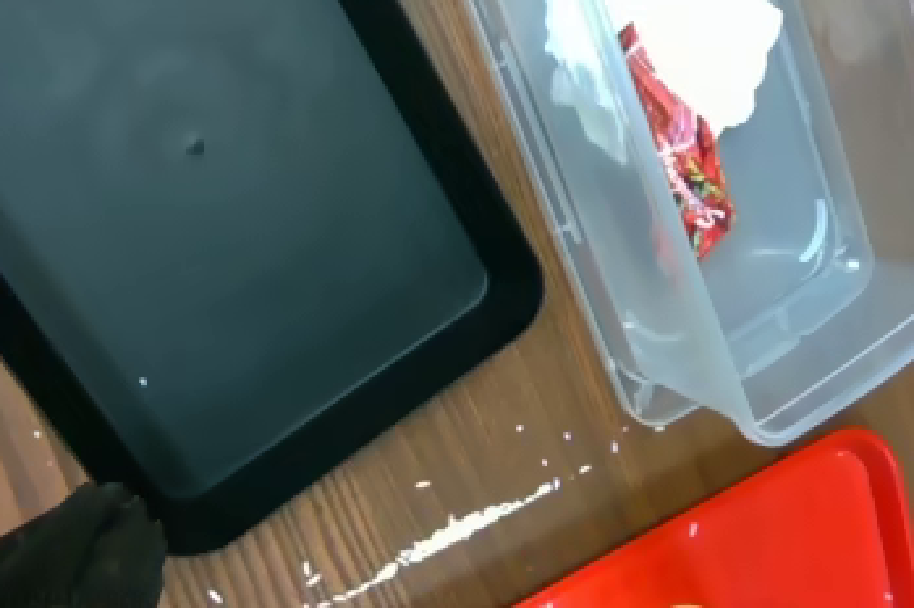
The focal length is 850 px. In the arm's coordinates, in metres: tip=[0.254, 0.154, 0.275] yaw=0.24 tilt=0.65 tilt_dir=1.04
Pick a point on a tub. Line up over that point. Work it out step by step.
Tub: at (904, 148)
Spot straight below the gripper: (236, 300)
Error right in the image ≈ 0.326 m
Error up in the image ≈ 0.075 m
Image right, in the arm's axes = (cos(yaw), sin(yaw)) = (cos(0.24), sin(0.24)) = (0.971, 0.238)
Image up, in the arm's axes = (-sin(yaw), cos(yaw)) = (-0.238, 0.971)
Move = error right · image right + error up · image up = 0.326 · (0.971, 0.238) + 0.075 · (-0.238, 0.971) = (0.299, 0.150) m
New position = tip + move = (0.254, 0.154) + (0.299, 0.150) = (0.553, 0.304) m
Distance to move = √(0.299² + 0.150²) = 0.335 m
Already lined up (within 0.02 m)? 0.335 ≥ 0.02, so no
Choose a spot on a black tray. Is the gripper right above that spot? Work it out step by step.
Black tray: at (121, 124)
Spot straight below the gripper: (236, 300)
Error right in the image ≈ -0.044 m
Error up in the image ≈ 0.070 m
Image right, in the arm's axes = (cos(yaw), sin(yaw)) = (cos(0.24), sin(0.24)) = (0.971, 0.238)
Image up, in the arm's axes = (-sin(yaw), cos(yaw)) = (-0.238, 0.971)
Move = error right · image right + error up · image up = -0.044 · (0.971, 0.238) + 0.070 · (-0.238, 0.971) = (-0.059, 0.057) m
New position = tip + move = (0.254, 0.154) + (-0.059, 0.057) = (0.195, 0.211) m
Distance to move = √((-0.059)² + 0.057²) = 0.082 m
Lined up (within 0.02 m)? 0.082 ≥ 0.02, so no
